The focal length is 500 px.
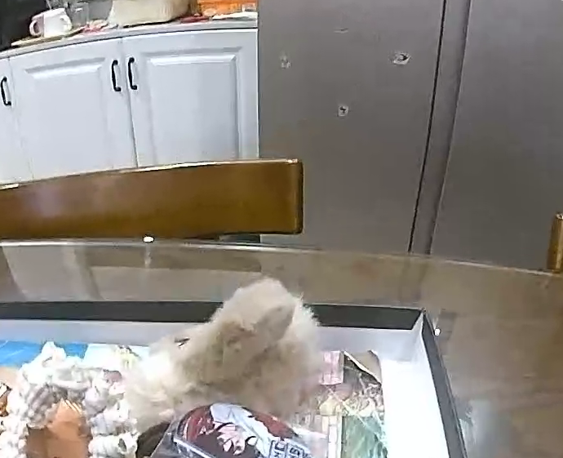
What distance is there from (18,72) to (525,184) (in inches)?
63.02

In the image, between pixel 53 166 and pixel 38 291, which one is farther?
pixel 53 166

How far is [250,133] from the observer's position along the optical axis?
160.3 centimetres

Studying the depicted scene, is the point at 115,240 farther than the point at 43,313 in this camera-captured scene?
Yes

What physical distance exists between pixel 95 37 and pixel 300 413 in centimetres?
155.7

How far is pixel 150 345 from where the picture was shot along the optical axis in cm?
28.2

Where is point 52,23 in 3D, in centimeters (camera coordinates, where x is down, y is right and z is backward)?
(-76.7, -78.0, -153.4)

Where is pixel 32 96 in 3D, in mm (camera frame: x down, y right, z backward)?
(-507, -853, -1568)

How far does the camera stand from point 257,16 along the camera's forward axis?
40.31 inches

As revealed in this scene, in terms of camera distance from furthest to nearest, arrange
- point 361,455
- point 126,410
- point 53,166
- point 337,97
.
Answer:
point 53,166
point 337,97
point 361,455
point 126,410

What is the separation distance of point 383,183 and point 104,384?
3.514 ft

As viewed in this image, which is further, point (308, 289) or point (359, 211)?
point (359, 211)

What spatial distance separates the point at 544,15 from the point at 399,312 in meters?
0.97

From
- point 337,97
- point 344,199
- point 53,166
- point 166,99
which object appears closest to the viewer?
point 337,97

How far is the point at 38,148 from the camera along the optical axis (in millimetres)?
1671

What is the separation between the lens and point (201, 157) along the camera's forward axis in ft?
5.44

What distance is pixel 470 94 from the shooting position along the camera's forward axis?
1.04 metres

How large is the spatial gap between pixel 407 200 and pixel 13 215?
0.92 m

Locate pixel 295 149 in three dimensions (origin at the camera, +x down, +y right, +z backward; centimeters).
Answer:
(-18.8, 3.2, -117.4)

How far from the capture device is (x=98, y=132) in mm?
1629

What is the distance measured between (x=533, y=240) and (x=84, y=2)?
167.4 cm

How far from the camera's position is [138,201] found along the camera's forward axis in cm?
50.7

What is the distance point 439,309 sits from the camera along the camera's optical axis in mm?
335
